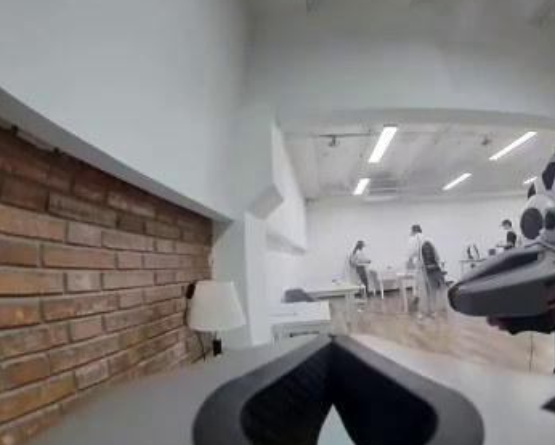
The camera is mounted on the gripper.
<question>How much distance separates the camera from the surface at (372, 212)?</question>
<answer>4.72 m.</answer>
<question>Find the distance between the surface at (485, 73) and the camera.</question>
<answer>1.26 m.</answer>
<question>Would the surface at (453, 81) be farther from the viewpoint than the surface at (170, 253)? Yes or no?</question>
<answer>Yes.</answer>
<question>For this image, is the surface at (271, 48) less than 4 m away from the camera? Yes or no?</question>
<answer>Yes.</answer>
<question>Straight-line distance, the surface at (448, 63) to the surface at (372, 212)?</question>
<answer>3.62 m.</answer>
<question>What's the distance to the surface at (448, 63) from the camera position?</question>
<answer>1.32 m.</answer>
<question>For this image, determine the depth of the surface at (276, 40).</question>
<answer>1.54 m.</answer>
